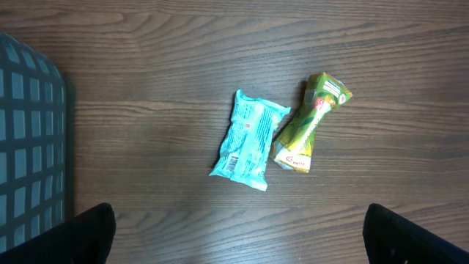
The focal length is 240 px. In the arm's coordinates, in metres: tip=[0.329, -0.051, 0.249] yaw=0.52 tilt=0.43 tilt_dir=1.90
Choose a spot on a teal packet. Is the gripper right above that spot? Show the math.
Teal packet: pixel (258, 114)
Spot straight below the gripper: (219, 151)
Error right in the picture ≈ 0.053 m
Error up in the picture ≈ 0.052 m
Picture right, in the arm's axes = (cos(yaw), sin(yaw)) = (cos(0.52), sin(0.52)) = (0.868, 0.497)
Picture up, in the arm's axes = (-sin(yaw), cos(yaw)) = (-0.497, 0.868)
Move = error right · picture right + error up · picture up = 0.053 · (0.868, 0.497) + 0.052 · (-0.497, 0.868) = (0.020, 0.071) m
Goal = tip + move = (0.329, -0.051) + (0.020, 0.071) = (0.349, 0.020) m
Length of the move = √(0.020² + 0.071²) = 0.074 m
Lined up (within 0.02 m)? 0.074 ≥ 0.02, so no
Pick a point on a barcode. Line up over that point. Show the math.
Barcode: pixel (233, 160)
Spot straight below the gripper: (219, 151)
Error right in the picture ≈ 0.019 m
Error up in the picture ≈ -0.012 m
Picture right, in the arm's axes = (cos(yaw), sin(yaw)) = (cos(0.52), sin(0.52)) = (0.868, 0.497)
Picture up, in the arm's axes = (-sin(yaw), cos(yaw)) = (-0.497, 0.868)
Move = error right · picture right + error up · picture up = 0.019 · (0.868, 0.497) + (-0.012) · (-0.497, 0.868) = (0.022, -0.001) m
Goal = tip + move = (0.329, -0.051) + (0.022, -0.001) = (0.351, -0.052) m
Length of the move = √(0.022² + (-0.001)²) = 0.022 m
Lined up before moving (within 0.02 m)? 0.022 ≥ 0.02, so no
